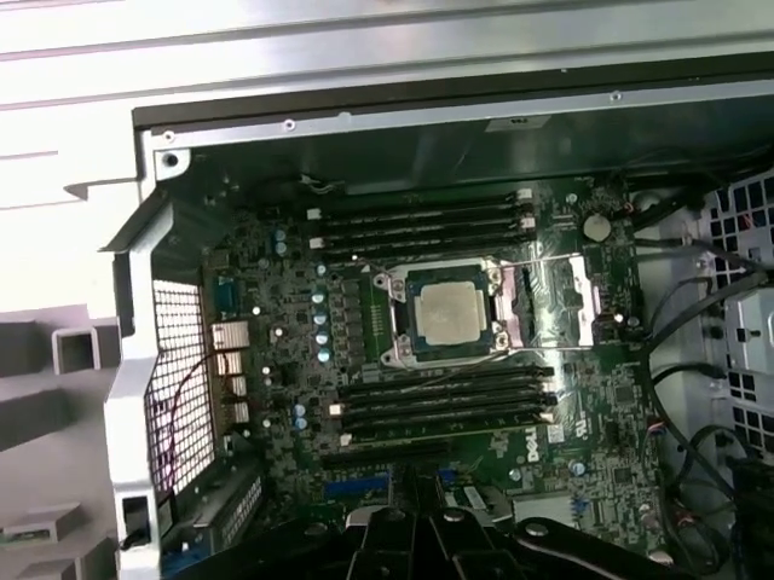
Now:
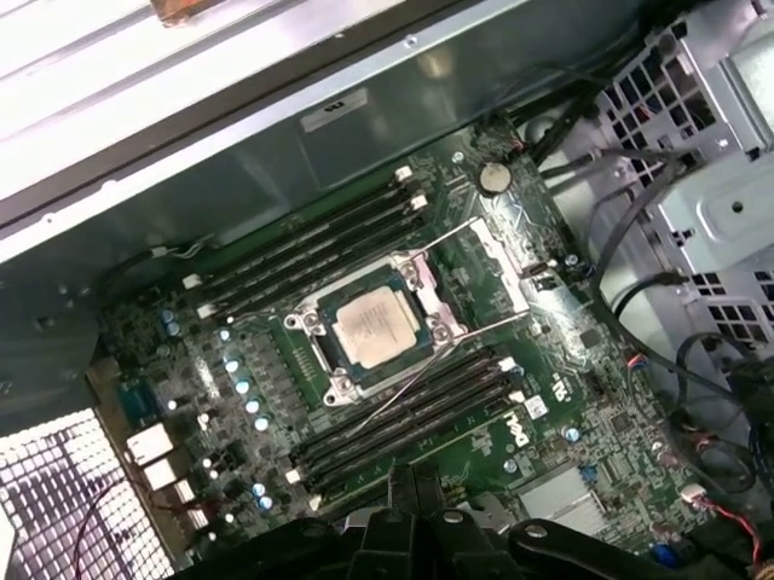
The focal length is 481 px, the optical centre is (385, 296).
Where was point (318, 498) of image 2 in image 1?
[349, 436]
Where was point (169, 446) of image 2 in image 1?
[246, 343]
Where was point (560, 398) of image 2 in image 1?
[579, 434]
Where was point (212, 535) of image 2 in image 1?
[246, 433]
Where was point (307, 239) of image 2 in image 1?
[419, 217]
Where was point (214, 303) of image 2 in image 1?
[324, 240]
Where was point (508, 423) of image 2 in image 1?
[527, 438]
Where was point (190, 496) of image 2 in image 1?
[242, 392]
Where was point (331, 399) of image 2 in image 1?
[387, 359]
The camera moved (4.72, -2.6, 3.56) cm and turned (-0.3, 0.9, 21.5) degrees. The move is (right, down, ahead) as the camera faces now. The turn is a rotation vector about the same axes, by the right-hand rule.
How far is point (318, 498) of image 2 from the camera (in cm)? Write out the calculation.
In image 1: (349, 436)
Lens distortion: small
Corrected for the turn = (349, 436) rotated by (0.3, -0.9, -21.5) degrees = (395, 438)
Parallax in x = 395 - 318 = 77 px
Pixels from centre = 395 - 385 = 10 px
Depth = (focal length * move right - pixels from centre * move ahead) / parallax = (481 * 4.72 - 10 * 3.56) / 77 = (2270.32 - 35.6) / 77 = 2234.72 / 77 = 29.0 cm
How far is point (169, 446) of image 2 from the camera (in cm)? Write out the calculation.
In image 1: (246, 343)
Lens distortion: small
Corrected for the turn = (246, 343) rotated by (0.3, -0.9, -21.5) degrees = (265, 390)
Parallax in x = 265 - 169 = 96 px
Pixels from centre = 265 - 385 = -120 px
Depth = (focal length * move right - pixels from centre * move ahead) / parallax = (481 * 4.72 - (-120) * 3.56) / 96 = (2270.32 - (-427.2)) / 96 = 2697.52 / 96 = 28.1 cm
